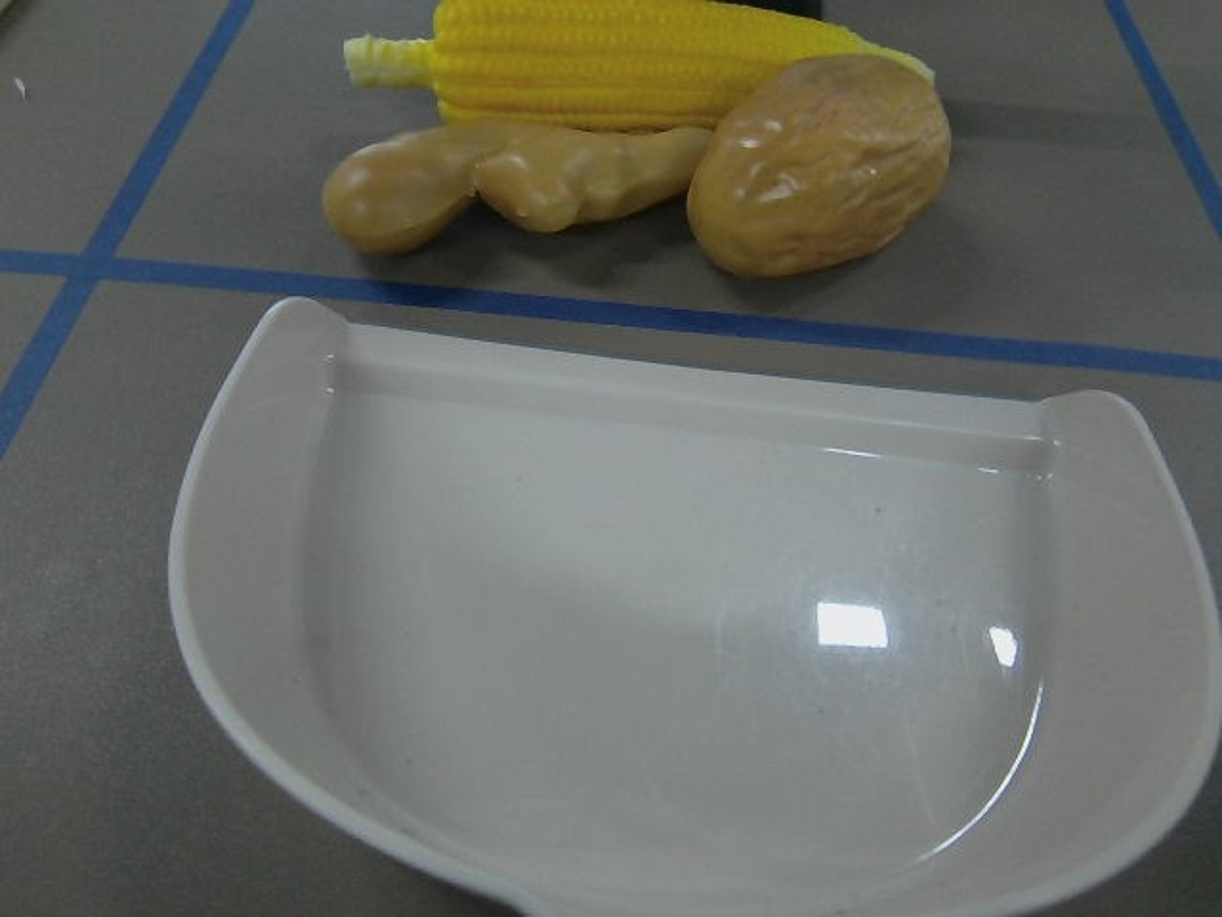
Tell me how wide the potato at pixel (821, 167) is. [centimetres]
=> 8.8 cm
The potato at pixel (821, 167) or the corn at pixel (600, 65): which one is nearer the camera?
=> The potato
